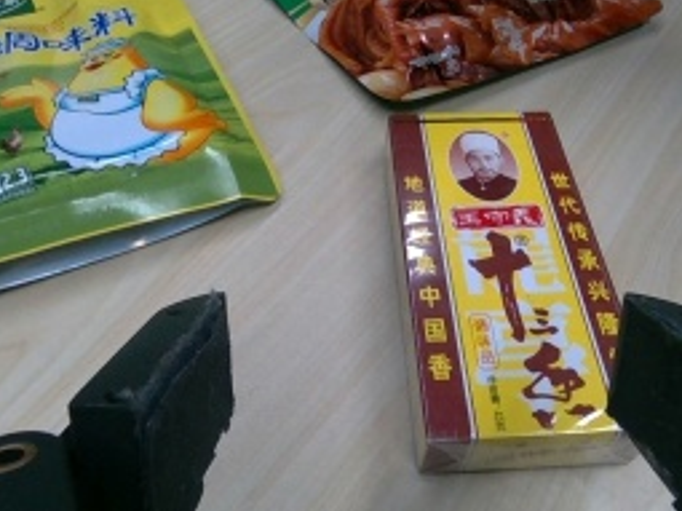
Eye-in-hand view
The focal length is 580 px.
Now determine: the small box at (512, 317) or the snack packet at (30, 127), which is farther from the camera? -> Looks like the snack packet.
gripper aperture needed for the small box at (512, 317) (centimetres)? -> Probably around 5.9 centimetres.
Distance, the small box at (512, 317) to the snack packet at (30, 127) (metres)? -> That's roughly 0.168 metres.
